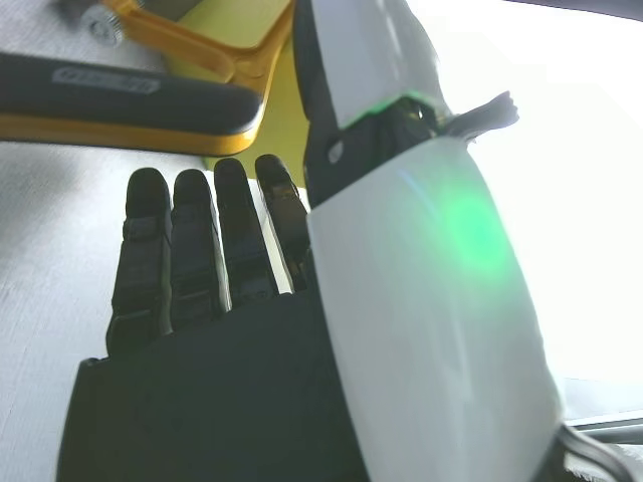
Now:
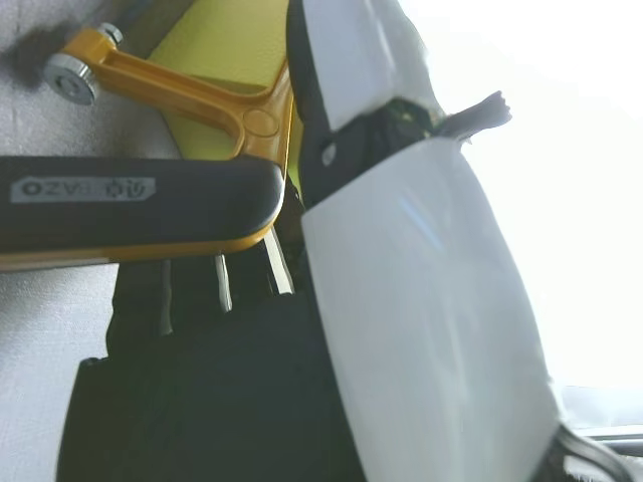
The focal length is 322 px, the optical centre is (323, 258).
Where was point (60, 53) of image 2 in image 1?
[97, 4]
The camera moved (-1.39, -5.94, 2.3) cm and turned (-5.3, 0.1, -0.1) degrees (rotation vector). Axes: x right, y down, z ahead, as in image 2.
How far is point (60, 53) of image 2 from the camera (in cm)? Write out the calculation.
In image 1: (97, 4)
Lens distortion: too large to triangulate
Depth by eye ≈ 10.5 cm
